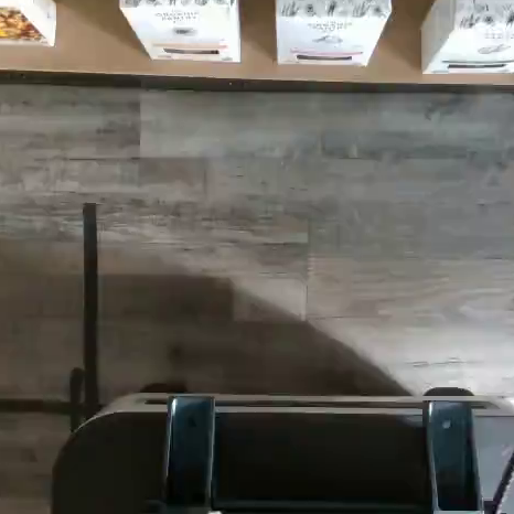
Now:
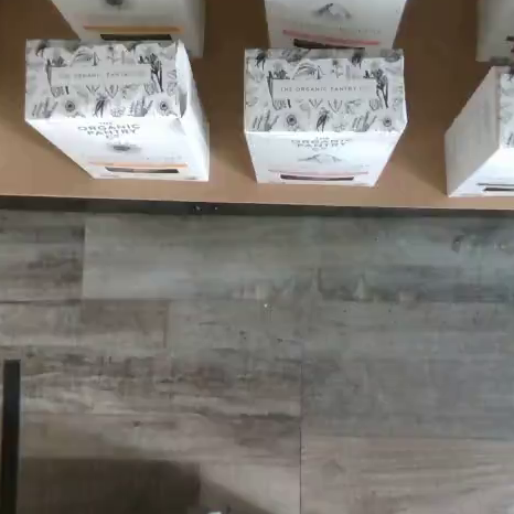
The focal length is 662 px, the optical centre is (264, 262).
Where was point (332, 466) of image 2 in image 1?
[330, 279]
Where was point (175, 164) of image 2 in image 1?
[218, 46]
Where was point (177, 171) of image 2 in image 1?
[218, 52]
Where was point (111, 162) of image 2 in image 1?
[171, 44]
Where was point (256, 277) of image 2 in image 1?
[274, 140]
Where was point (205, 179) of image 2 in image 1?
[237, 60]
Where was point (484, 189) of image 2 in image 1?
[448, 66]
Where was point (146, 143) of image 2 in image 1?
[201, 27]
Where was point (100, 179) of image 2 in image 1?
[157, 59]
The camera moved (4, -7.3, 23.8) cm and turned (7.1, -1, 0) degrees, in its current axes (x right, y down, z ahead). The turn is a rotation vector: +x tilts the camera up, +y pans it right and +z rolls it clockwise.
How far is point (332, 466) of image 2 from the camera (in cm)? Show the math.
In image 1: (330, 279)
Lens distortion: small
Corrected for the turn = (330, 279) rotated by (-7.1, 1, 0) degrees = (342, 362)
Parallax in y = 362 - 466 = -104 px
Pixels from centre = 362 - 262 = 100 px
Depth = (focal length * move down - pixels from centre * move ahead) / parallax = (662 * (-7.3) - 100 * 23.8) / (-104) = (-4832.6 - 2380) / (-104) = -7212.6 / (-104) = 69.4 cm
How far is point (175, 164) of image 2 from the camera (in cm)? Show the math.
In image 1: (218, 46)
Lens distortion: small
Corrected for the turn = (218, 46) rotated by (-7.1, 1, 0) degrees = (231, 134)
Parallax in x = 231 - 175 = 56 px
Pixels from centre = 231 - 264 = -33 px
Depth = (focal length * move right - pixels from centre * move ahead) / parallax = (662 * 4 - (-33) * 23.8) / 56 = (2648 - (-785.4)) / 56 = 3433.4 / 56 = 61.3 cm
